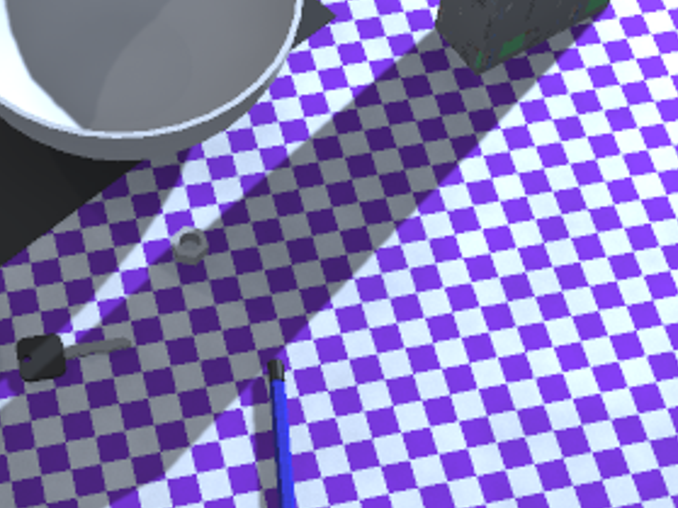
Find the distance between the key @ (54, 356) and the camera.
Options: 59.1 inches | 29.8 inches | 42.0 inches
29.8 inches
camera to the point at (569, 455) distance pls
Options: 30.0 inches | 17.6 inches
30.0 inches
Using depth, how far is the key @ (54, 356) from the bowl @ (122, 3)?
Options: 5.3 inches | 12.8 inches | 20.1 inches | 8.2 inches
8.2 inches
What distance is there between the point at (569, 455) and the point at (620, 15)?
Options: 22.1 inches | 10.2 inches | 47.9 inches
10.2 inches
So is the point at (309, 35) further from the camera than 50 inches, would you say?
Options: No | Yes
No
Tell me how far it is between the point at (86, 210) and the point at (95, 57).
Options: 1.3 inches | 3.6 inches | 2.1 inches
3.6 inches
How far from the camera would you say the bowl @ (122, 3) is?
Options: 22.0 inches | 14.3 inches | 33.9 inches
33.9 inches
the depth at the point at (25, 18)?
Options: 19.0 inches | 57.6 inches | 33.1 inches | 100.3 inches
33.1 inches
